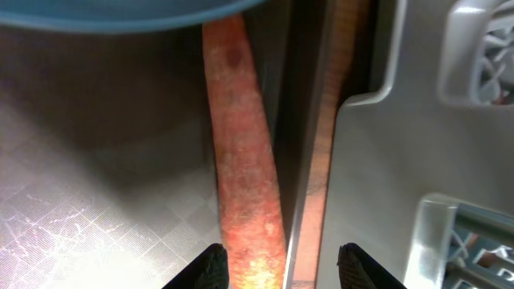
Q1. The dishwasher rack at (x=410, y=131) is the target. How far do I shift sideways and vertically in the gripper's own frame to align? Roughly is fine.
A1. right: 54 millimetres / up: 31 millimetres

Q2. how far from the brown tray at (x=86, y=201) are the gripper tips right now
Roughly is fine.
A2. approx 79 millimetres

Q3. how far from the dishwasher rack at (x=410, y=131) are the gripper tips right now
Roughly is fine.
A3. approx 73 millimetres

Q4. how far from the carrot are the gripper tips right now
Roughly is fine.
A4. approx 38 millimetres

